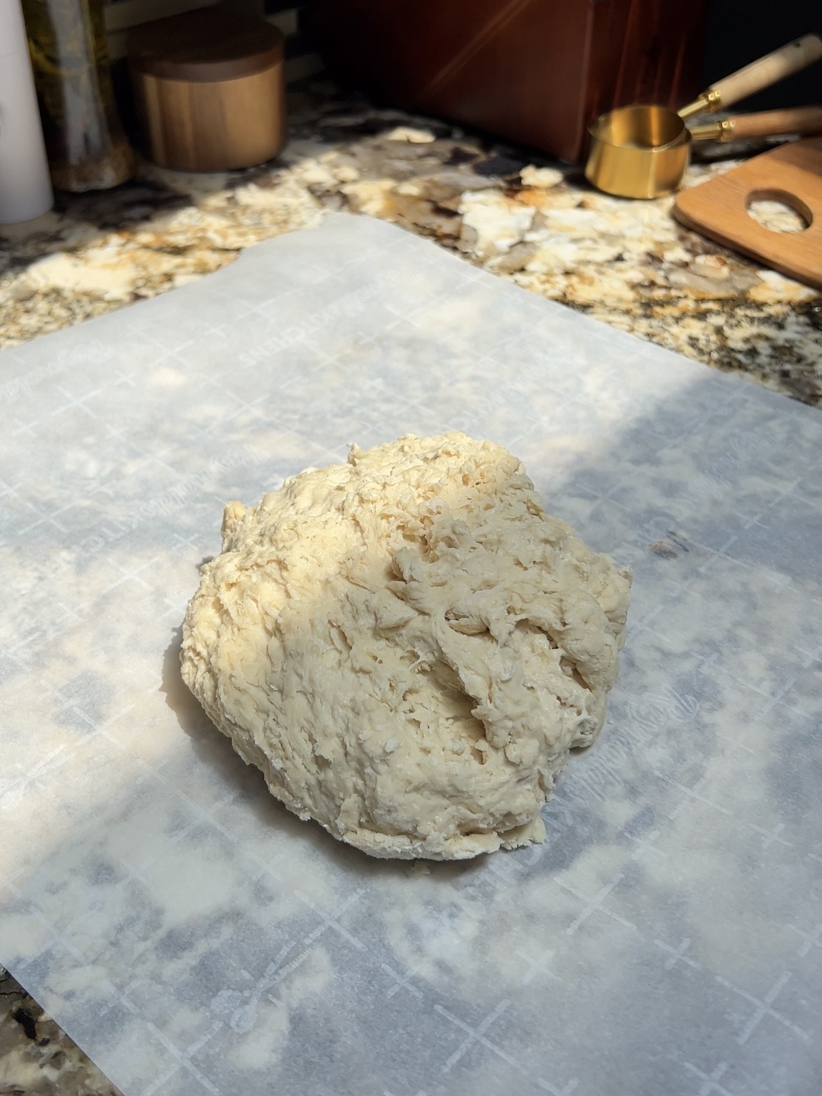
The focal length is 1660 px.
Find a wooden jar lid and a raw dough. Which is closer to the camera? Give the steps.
Wooden jar lid: at (204, 46), depth ≈ 112.2 cm
Raw dough: at (409, 644), depth ≈ 72.3 cm
Comparison: 72.3 < 112.2
Closer to the camera: raw dough
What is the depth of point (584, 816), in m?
0.75
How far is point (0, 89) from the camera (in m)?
1.02
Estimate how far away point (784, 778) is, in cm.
75.6
